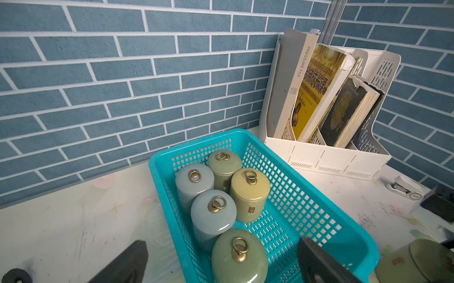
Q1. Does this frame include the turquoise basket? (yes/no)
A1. Yes

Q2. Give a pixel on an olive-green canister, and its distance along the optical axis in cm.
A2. (239, 257), 22 centimeters

